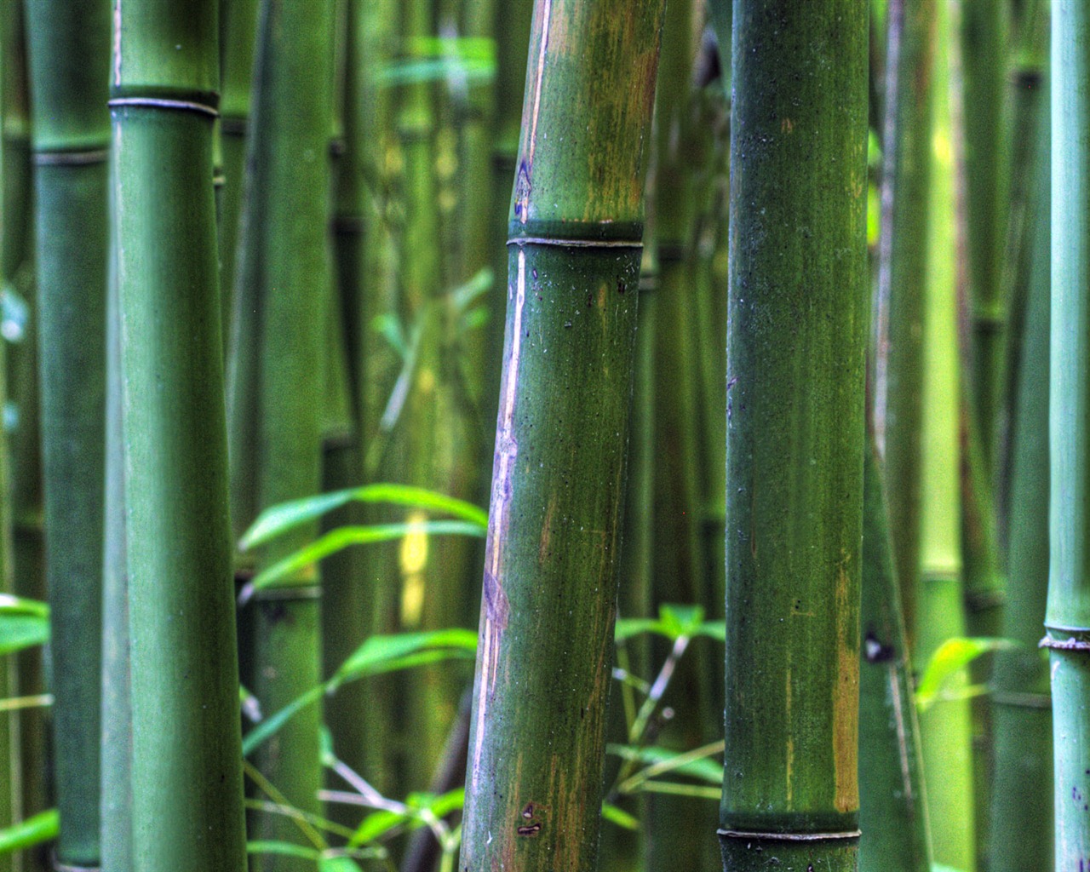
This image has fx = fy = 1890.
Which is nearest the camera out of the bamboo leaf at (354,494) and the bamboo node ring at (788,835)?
the bamboo node ring
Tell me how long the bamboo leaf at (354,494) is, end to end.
0.163 meters
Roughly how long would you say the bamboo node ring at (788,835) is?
0.079 meters
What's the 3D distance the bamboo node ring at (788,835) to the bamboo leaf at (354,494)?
0.416 meters
